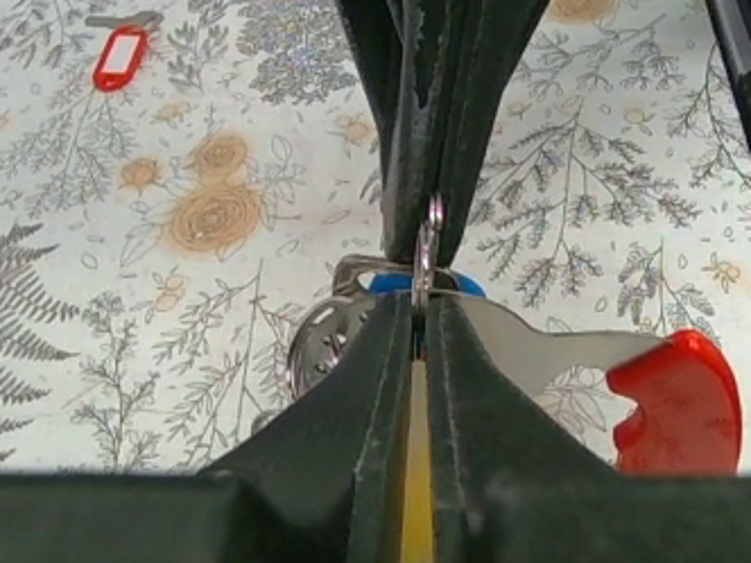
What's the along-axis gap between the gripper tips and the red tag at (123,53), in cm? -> 29.4 centimetres.
